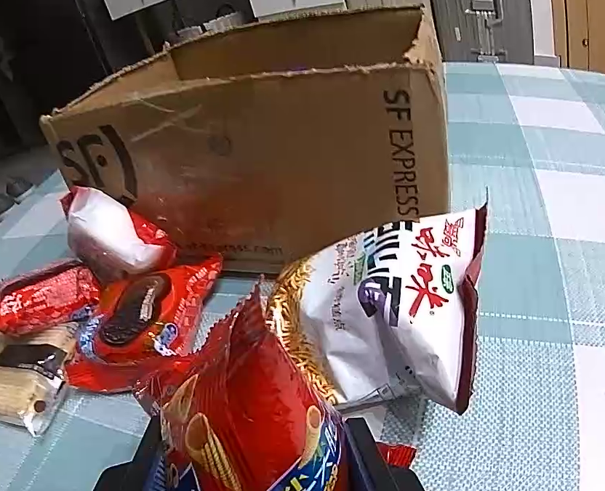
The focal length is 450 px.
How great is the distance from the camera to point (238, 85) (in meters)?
0.160

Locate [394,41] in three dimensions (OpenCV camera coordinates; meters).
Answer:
(0.062, -0.136, 0.270)

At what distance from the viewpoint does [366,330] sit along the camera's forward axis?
0.135 meters

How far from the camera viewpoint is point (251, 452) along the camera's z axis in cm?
8.3

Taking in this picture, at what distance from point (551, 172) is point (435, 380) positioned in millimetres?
212

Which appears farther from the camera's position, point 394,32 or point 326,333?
point 394,32

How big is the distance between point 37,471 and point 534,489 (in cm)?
20.2

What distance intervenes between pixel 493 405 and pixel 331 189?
4.07 inches

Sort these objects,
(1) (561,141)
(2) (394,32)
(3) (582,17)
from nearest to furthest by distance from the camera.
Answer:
(2) (394,32) < (1) (561,141) < (3) (582,17)

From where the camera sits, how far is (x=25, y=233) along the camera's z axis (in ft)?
1.196

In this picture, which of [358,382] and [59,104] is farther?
[59,104]

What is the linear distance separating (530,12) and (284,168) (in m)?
1.569

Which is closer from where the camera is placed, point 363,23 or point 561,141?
point 363,23

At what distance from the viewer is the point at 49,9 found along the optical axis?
1.653 m

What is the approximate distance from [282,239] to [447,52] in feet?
5.094

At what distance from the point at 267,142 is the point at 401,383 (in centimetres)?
10.2

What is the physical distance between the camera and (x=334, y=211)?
184mm

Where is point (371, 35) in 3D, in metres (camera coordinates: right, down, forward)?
(0.048, -0.141, 0.272)

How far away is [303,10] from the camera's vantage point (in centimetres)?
152.0

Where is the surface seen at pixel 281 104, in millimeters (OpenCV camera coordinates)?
(-7, -53, 160)

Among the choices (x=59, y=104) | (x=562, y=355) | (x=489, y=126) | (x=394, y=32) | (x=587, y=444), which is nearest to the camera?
(x=587, y=444)

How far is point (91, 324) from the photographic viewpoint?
0.186 m

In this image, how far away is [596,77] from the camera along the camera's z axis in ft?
1.346
